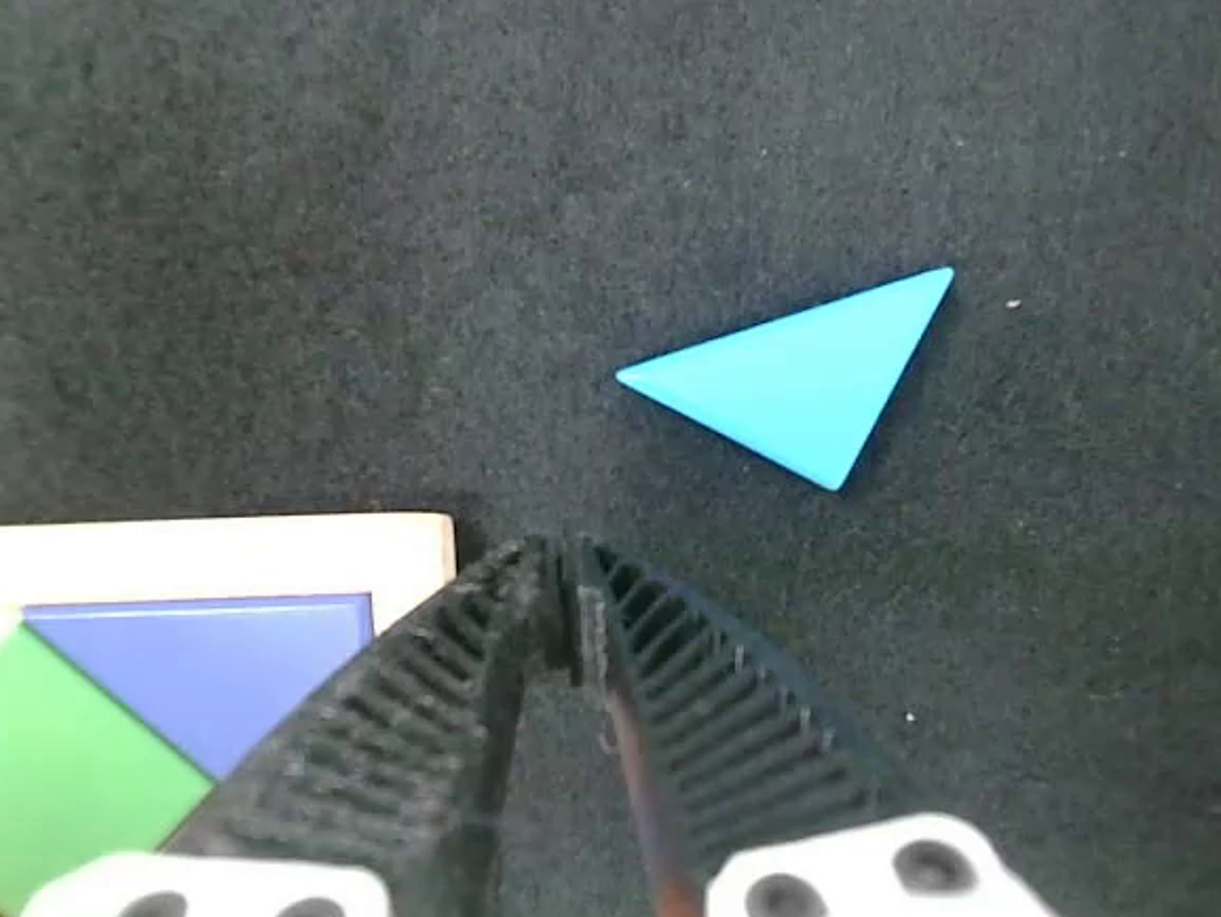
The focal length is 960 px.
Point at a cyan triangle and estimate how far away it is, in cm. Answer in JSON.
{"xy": [799, 377], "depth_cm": 13.4}
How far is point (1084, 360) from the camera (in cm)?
13.8
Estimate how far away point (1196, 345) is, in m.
0.14
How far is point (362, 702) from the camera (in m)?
0.10
